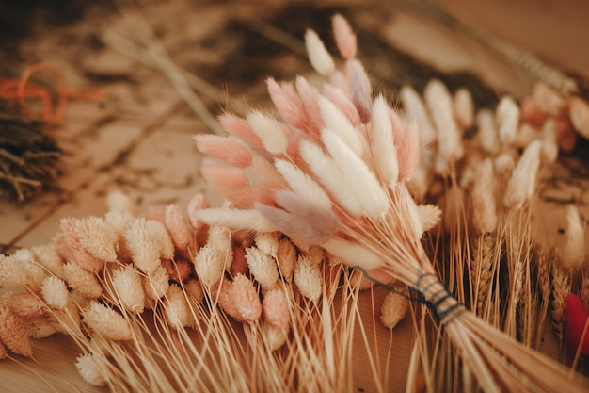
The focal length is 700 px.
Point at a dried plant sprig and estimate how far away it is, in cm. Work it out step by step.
Position in the image: (573, 240)
Edges: (572, 267), (574, 205)
Size in the image = sqrt((574 - 572)**2 + (267 - 205)**2) = 62 px
True size ~ 3.7 cm
Distance = focal length * true size / size in the image = 700 * 3.7 / 62 = 41.8 cm
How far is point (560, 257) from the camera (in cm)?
43.4
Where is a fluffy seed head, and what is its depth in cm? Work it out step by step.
Position in the image: (484, 199)
Edges: (484, 233), (485, 159)
Size in the image = sqrt((485 - 484)**2 + (233 - 159)**2) = 74 px
True size ~ 4.6 cm
Distance = focal length * true size / size in the image = 700 * 4.6 / 74 = 43.5 cm
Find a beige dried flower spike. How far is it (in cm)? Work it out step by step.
Position in the image: (523, 177)
Edges: (512, 209), (537, 140)
Size in the image = sqrt((537 - 512)**2 + (209 - 140)**2) = 73 px
True size ~ 4.6 cm
Distance = focal length * true size / size in the image = 700 * 4.6 / 73 = 44.1 cm
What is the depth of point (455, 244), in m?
0.46
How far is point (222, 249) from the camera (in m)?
0.42
